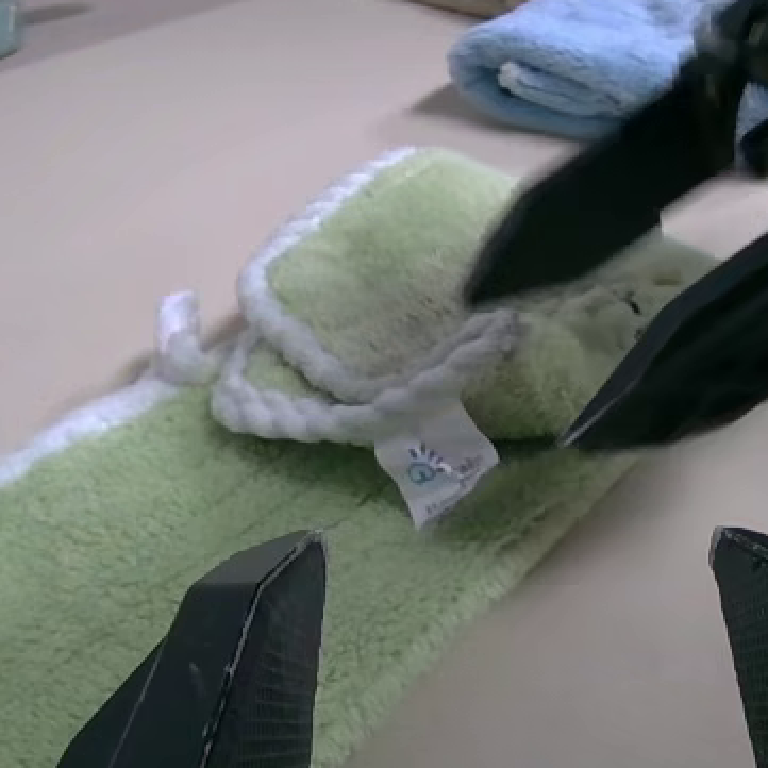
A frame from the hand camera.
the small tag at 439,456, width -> For the small tag at 439,456, the width is 2.3 cm.
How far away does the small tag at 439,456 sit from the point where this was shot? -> The depth of the small tag at 439,456 is 19.1 cm.
